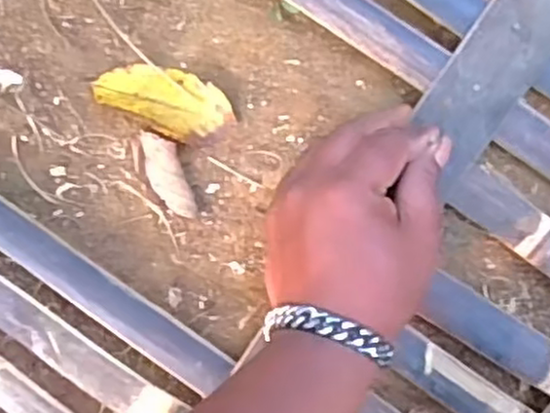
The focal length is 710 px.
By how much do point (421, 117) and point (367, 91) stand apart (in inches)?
1.67

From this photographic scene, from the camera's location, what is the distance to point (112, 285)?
43.0 centimetres

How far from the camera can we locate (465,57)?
40.1 cm

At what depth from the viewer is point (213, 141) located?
43.9cm

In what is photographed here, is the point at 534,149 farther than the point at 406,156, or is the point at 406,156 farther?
the point at 534,149

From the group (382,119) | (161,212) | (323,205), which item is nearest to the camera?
(323,205)

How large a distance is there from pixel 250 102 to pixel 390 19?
9.5 cm

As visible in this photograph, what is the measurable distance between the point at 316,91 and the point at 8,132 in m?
0.20

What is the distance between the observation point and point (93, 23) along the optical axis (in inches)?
17.55

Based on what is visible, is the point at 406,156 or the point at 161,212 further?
the point at 161,212

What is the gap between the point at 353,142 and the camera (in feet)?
1.21

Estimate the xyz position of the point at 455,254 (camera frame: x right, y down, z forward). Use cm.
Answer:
(10.6, 2.8, 42.4)

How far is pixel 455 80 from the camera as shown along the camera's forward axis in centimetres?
40.2

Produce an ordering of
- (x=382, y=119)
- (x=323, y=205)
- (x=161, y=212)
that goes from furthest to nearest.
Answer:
(x=161, y=212) > (x=382, y=119) > (x=323, y=205)

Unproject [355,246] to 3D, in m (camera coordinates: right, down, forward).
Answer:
(0.039, 0.019, 0.344)

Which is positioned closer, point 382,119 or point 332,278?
point 332,278

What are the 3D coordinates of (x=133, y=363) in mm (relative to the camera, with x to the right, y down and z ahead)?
(-88, 98, 439)

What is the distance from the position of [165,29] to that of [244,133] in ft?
0.27

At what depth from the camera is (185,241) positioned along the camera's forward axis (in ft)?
1.45

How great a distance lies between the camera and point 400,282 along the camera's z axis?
354 millimetres

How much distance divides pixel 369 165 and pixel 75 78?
0.672 feet

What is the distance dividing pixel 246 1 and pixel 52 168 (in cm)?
16.0

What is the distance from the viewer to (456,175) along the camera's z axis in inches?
16.05
